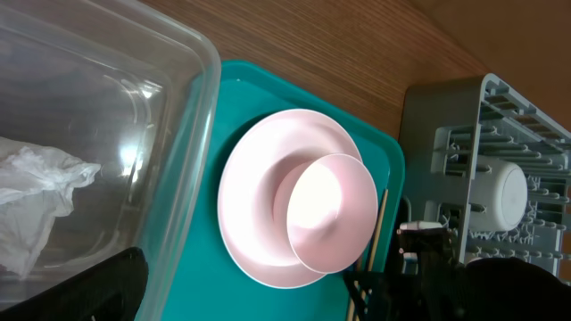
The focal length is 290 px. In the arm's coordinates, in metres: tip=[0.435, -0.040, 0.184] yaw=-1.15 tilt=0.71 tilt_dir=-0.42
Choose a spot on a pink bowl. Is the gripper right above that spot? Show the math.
Pink bowl: pixel (332, 212)
Where the gripper would land: (170, 197)
Gap right in the image ≈ 0.182 m
Gap up in the image ≈ -0.029 m
Image right, in the arm's axes = (cos(yaw), sin(yaw)) = (cos(-1.15), sin(-1.15)) = (0.408, -0.913)
Image up, in the arm's axes = (-sin(yaw), cos(yaw)) = (0.913, 0.408)
Move = gap right * image right + gap up * image up = 0.182 * (0.408, -0.913) + (-0.029) * (0.913, 0.408) = (0.048, -0.178) m
Goal = tip + move = (0.435, -0.040) + (0.048, -0.178) = (0.483, -0.218) m
Length of the move = sqrt(0.048^2 + (-0.178)^2) = 0.184 m
Lined up (within 0.02 m)? 0.184 >= 0.02, so no
